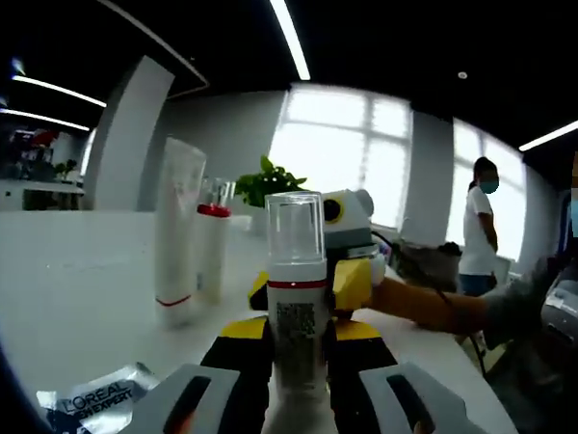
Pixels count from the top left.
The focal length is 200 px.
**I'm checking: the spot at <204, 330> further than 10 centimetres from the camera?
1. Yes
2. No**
1

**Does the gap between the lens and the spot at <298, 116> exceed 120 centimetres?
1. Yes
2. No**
1

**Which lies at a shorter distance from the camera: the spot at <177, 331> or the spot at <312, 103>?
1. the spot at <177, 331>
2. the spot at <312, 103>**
1

